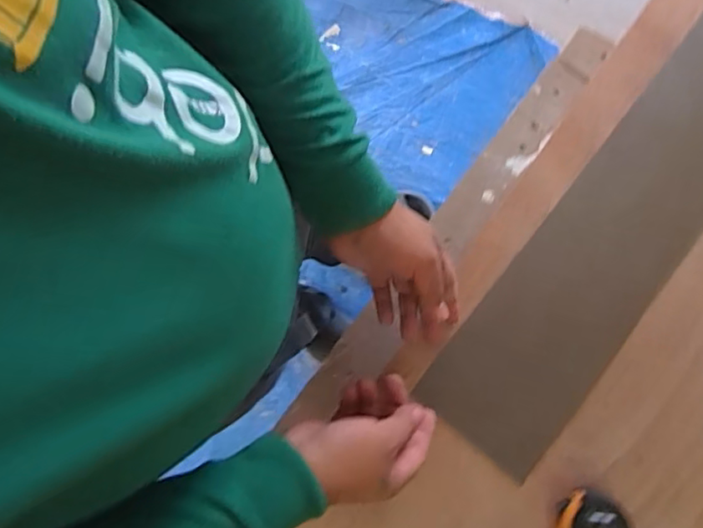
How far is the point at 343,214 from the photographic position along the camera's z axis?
0.452m

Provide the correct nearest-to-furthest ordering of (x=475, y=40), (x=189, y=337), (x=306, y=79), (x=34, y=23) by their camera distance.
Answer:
1. (x=34, y=23)
2. (x=189, y=337)
3. (x=306, y=79)
4. (x=475, y=40)

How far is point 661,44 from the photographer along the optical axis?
543 mm

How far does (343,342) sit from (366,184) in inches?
7.53

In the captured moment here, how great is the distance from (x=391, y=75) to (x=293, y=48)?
3.547ft

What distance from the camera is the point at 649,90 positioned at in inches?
21.44

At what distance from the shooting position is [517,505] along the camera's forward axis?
0.524m

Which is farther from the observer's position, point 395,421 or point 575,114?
point 575,114

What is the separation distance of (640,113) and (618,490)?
35.3cm

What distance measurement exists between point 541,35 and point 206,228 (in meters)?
1.294

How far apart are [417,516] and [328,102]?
1.226 ft

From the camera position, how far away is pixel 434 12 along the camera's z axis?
4.557 feet

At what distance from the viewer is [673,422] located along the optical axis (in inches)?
19.89

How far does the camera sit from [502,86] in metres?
1.359

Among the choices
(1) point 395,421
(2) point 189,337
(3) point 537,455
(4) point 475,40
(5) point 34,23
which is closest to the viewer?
(5) point 34,23

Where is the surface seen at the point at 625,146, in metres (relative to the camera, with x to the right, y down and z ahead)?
(0.270, -0.116, 0.537)

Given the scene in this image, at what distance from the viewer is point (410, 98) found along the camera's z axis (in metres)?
1.398

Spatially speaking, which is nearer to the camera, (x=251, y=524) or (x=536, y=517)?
(x=251, y=524)

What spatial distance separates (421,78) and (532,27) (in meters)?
0.301

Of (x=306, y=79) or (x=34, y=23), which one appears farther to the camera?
(x=306, y=79)

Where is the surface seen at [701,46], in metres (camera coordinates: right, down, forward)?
(0.354, -0.220, 0.536)

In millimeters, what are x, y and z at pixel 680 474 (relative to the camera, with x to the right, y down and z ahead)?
(290, 185, 499)

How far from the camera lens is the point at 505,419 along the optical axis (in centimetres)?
53.8
